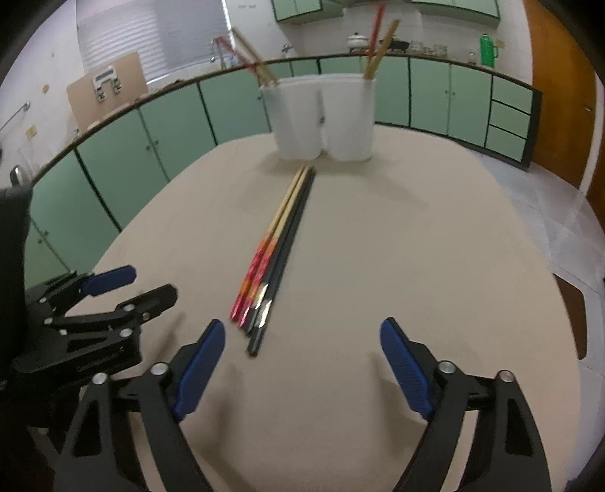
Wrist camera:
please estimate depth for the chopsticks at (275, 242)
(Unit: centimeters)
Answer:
19.9 cm.
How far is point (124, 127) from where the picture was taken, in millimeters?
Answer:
849 mm.
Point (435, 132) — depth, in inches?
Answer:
62.6 in.
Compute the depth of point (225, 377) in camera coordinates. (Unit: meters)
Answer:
0.127 m.
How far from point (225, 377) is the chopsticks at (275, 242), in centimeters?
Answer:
11.8 cm.
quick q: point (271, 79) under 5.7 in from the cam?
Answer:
No.
